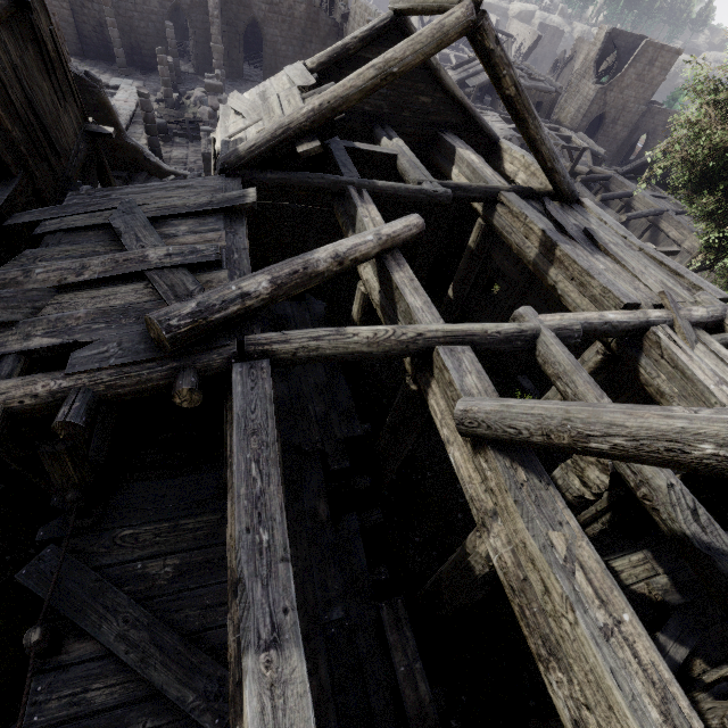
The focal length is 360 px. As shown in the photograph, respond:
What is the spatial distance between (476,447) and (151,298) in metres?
4.25

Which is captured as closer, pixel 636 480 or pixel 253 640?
pixel 253 640

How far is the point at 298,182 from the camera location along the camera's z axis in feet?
24.1

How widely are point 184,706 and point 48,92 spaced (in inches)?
458

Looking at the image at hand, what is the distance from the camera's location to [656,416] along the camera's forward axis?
2650 mm

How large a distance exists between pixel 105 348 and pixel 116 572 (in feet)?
10.8

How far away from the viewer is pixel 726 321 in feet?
21.9

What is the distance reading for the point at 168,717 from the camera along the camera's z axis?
416 centimetres

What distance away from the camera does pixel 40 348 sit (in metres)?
4.03

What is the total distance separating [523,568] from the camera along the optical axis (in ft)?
11.1

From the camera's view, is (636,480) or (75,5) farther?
(75,5)

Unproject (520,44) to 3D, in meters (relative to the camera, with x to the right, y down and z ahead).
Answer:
(26.33, -53.72, 61.28)

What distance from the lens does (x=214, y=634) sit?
4.75 metres

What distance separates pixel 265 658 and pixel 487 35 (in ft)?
30.3

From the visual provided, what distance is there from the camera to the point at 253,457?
10.7 ft

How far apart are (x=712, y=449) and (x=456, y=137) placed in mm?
11972

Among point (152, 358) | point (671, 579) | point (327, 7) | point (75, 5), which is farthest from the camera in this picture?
point (327, 7)

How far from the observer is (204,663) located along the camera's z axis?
444 cm

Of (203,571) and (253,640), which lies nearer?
(253,640)

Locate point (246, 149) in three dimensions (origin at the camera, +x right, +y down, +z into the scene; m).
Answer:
(-2.19, -4.00, 6.79)

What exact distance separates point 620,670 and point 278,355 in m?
3.95

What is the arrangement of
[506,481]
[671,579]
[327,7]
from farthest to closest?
[327,7] → [671,579] → [506,481]

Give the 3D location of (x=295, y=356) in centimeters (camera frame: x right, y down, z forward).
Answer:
(-79, -8, 418)
